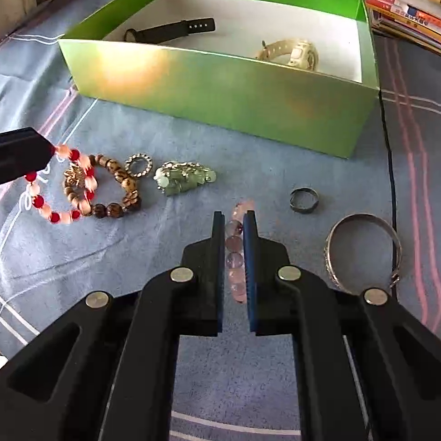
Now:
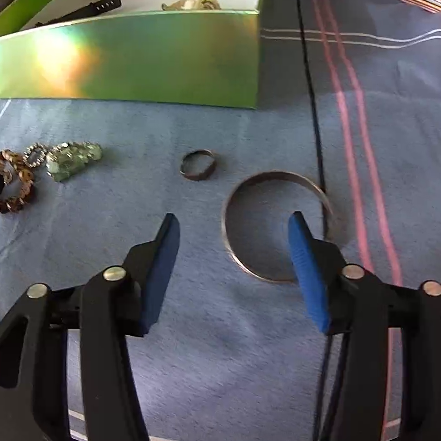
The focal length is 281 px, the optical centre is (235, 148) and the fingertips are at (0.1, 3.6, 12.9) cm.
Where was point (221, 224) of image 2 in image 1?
[325, 254]
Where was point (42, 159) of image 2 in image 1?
[147, 170]
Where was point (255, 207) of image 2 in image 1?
[348, 241]
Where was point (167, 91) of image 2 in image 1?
[270, 129]
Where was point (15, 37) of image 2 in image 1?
[116, 46]
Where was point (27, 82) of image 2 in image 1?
[122, 89]
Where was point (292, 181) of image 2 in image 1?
[374, 223]
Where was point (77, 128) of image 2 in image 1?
[184, 146]
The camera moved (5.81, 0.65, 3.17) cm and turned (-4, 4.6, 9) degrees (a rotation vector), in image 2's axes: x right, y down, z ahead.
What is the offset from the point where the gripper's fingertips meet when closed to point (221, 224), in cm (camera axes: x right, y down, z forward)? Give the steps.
In image 1: (325, 254)
Lens distortion: too large to triangulate
Estimated depth ≈ 14.1 cm
Right of the camera = (x − centre x) × depth ÷ focal length = (221 − 235) × 14.1 ÷ 281 = -0.7 cm
Down from the camera = (y − centre y) × depth ÷ focal length = (224 − 148) × 14.1 ÷ 281 = 3.8 cm
Offset = (right, down, depth) − fingertips = (-0.7, 3.8, 14.1) − (0.1, 3.6, 12.9) = (-0.8, 0.2, 1.2) cm
Between the fingers? maybe
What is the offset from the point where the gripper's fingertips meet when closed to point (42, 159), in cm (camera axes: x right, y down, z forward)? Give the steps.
In image 1: (147, 170)
Lens distortion: too large to triangulate
Estimated depth ≈ 16.9 cm
Right of the camera ≈ -14.0 cm
Down from the camera ≈ 0.8 cm
Offset = (right, down, depth) − fingertips = (-14.0, 0.8, 16.9) − (0.1, 3.6, 12.9) = (-14.1, -2.8, 4.0) cm
Between the fingers? no
